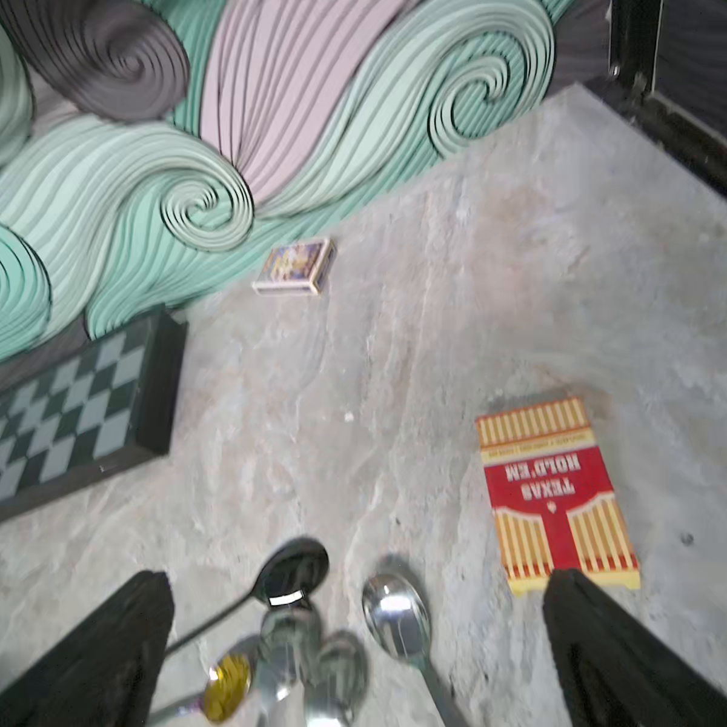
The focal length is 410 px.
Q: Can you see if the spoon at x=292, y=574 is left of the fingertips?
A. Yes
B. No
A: A
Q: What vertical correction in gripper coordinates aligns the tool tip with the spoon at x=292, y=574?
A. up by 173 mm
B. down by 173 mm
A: B
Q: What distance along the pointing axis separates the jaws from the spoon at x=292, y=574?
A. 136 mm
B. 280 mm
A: A
